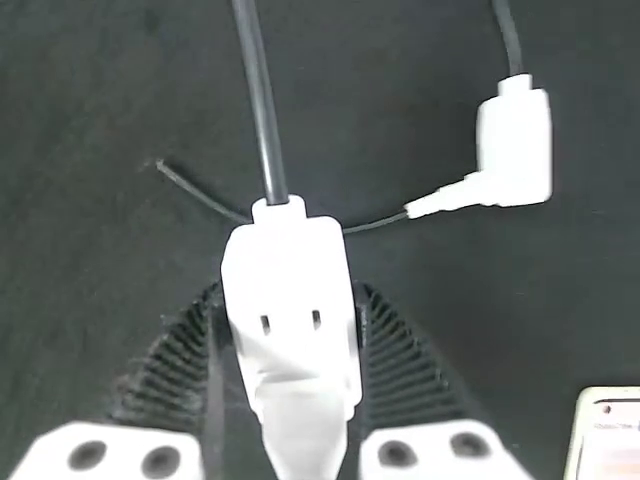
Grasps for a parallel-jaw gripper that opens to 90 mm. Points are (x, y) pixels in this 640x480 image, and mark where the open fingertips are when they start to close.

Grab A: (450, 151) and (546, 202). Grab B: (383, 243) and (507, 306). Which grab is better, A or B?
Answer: A

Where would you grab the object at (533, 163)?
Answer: [[437, 133], [565, 197]]

